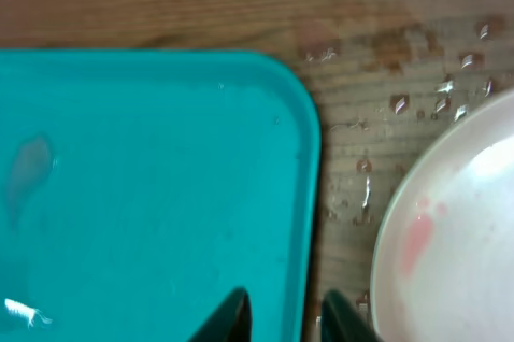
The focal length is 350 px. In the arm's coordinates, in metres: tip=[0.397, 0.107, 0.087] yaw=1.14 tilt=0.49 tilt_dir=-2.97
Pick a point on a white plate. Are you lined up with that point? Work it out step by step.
White plate: pixel (500, 279)
Going straight down, the gripper lands at: (336, 240)
Error right in the picture: about 0.075 m
Error up in the picture: about -0.011 m
Picture right, in the arm's axes = (cos(yaw), sin(yaw)) = (cos(1.14), sin(1.14)) = (0.418, 0.909)
Picture up, in the arm's axes = (-sin(yaw), cos(yaw)) = (-0.909, 0.418)
Move = error right * picture right + error up * picture up = 0.075 * (0.418, 0.909) + (-0.011) * (-0.909, 0.418) = (0.041, 0.064) m
Target = tip + move = (0.397, 0.107) + (0.041, 0.064) = (0.438, 0.171) m
Distance to move = sqrt(0.041^2 + 0.064^2) = 0.076 m
Lined up (within 0.02 m)? 0.076 >= 0.02, so no
